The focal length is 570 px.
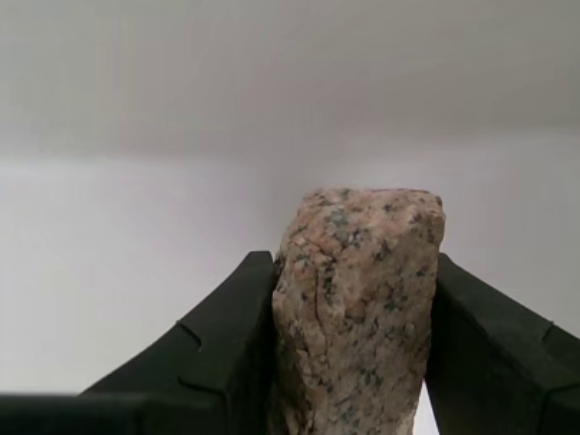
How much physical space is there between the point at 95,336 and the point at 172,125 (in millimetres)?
45

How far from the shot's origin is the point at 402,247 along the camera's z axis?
7.9 centimetres

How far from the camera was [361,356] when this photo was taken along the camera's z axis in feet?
0.267

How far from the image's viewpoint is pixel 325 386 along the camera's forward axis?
0.079 metres

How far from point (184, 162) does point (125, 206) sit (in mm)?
14

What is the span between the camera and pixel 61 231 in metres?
0.106

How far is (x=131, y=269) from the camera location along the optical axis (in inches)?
4.31

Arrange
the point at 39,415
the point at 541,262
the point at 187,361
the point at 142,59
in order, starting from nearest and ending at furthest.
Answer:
the point at 39,415 < the point at 187,361 < the point at 142,59 < the point at 541,262

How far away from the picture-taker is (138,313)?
11.2cm

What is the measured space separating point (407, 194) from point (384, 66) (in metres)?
0.029

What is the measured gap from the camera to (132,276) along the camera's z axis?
11.0cm

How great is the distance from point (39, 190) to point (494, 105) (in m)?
0.086

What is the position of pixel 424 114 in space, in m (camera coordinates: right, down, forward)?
(0.025, -0.019, 0.106)

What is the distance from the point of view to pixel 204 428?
0.176ft

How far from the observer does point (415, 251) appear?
81 mm

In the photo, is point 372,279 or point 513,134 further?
point 513,134

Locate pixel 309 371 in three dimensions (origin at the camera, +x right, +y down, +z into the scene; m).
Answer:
(0.003, 0.021, 0.080)

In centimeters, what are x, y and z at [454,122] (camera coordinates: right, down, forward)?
(3.1, -1.8, 10.7)

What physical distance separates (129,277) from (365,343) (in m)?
0.051

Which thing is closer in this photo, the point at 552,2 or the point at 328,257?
the point at 328,257

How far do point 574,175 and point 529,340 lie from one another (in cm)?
5.5

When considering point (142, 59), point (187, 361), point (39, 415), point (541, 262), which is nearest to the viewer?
point (39, 415)

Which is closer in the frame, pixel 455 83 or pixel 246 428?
pixel 246 428
